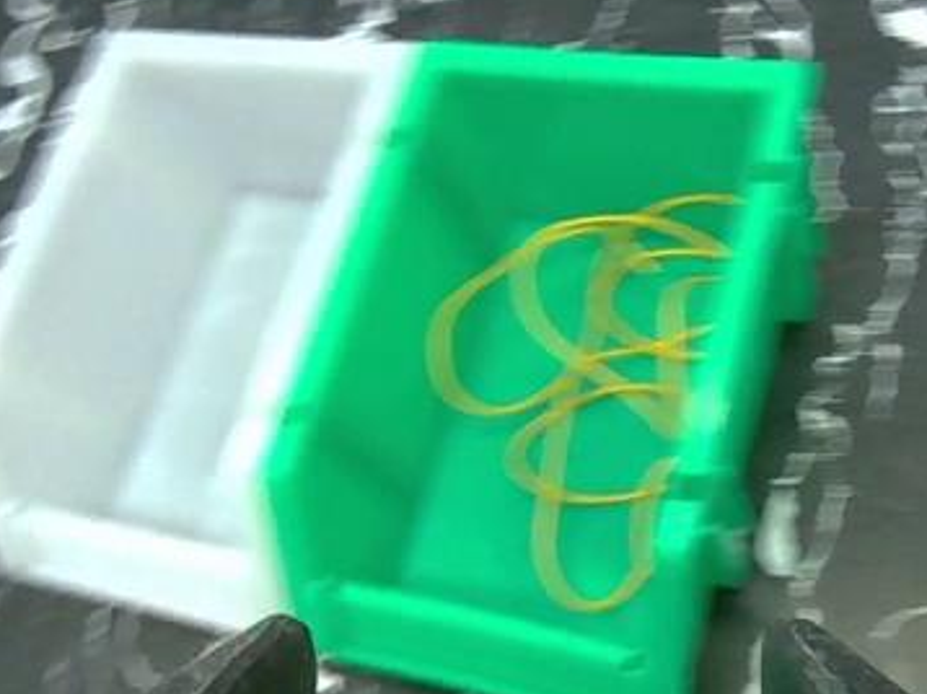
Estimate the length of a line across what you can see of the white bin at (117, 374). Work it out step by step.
Physical size ≈ 18.7 cm
Edge pixels: (88, 597), (213, 34)
Size in the image = √((213 − 88)² + (597 − 34)²) = 577 px
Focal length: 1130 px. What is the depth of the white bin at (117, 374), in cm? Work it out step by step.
Depth = focal length × physical size / size in the image = 1130 × 18.7 / 577 = 36.6 cm
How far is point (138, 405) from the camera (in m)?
0.407
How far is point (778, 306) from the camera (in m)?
0.345
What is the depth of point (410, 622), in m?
0.313
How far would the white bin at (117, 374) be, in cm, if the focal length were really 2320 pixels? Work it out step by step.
Depth = focal length × physical size / size in the image = 2320 × 18.7 / 577 = 75.2 cm
